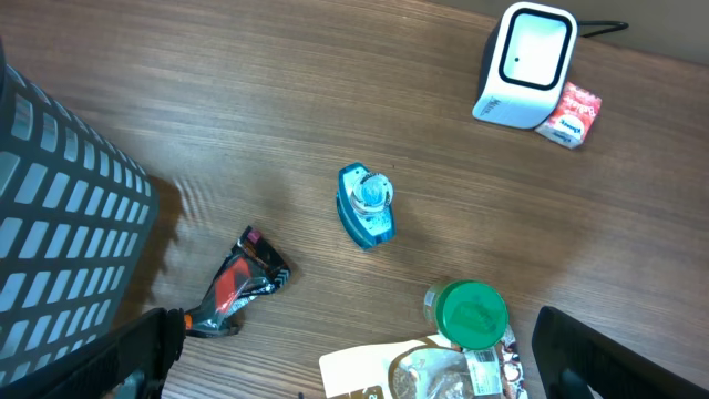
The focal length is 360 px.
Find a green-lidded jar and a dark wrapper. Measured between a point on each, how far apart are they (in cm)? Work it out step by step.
Green-lidded jar: pixel (463, 304), depth ~ 35.1 cm
Dark wrapper: pixel (252, 275), depth ~ 41.0 cm
Gap in the image plane ~ 22.5 cm
Depth gap = 41.0 - 35.1 = 5.9 cm
Distance = sqrt(gap in the image plane**2 + depth gap**2) = sqrt(22.5**2 + 5.9**2) = 23.3 cm
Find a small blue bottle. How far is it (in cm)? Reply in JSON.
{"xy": [366, 188], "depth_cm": 27.4}
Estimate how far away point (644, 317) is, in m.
0.44
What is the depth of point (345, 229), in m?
0.44
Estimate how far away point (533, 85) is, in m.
0.42
